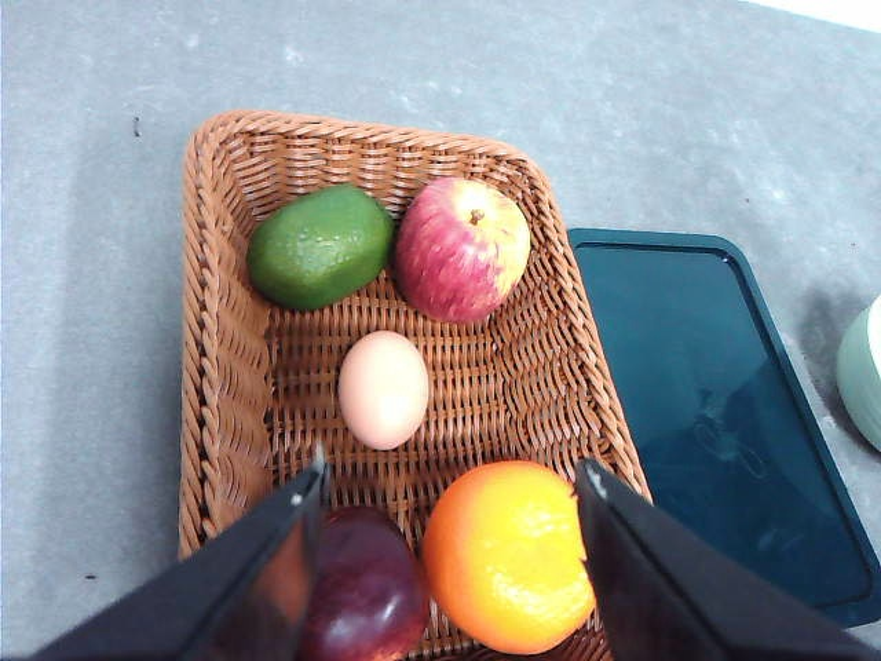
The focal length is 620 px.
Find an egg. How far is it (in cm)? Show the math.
Position in the image: (383, 375)
Edge pixels: (384, 331), (384, 449)
Apparent span = 449 - 331 = 118 px
Real span ≈ 5.9 cm
Distance from the camera = focal length * real span / apparent span = 620 * 5.9 / 118 = 31.0 cm
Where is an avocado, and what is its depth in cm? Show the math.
Position in the image: (322, 247)
Edge pixels: (253, 284), (386, 212)
Apparent span = sqrt((386 - 253)^2 + (284 - 212)^2) = 151 px
Real span ≈ 7.7 cm
Distance from the camera = focal length * real span / apparent span = 620 * 7.7 / 151 = 31.6 cm
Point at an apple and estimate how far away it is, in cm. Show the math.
Position in the image: (463, 234)
Edge pixels: (420, 309), (498, 192)
Apparent span = sqrt((498 - 420)^2 + (309 - 192)^2) = 141 px
Real span ≈ 7.5 cm
Distance from the camera = focal length * real span / apparent span = 620 * 7.5 / 141 = 33.0 cm
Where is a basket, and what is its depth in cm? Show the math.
Position in the image: (521, 384)
Edge pixels: (399, 128), (414, 547)
Apparent span = sqrt((414 - 399)^2 + (547 - 128)^2) = 419 px
Real span ≈ 22.4 cm
Distance from the camera = focal length * real span / apparent span = 620 * 22.4 / 419 = 33.1 cm
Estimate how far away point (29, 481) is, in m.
0.271
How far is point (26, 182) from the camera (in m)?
0.337
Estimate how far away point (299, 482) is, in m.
0.116
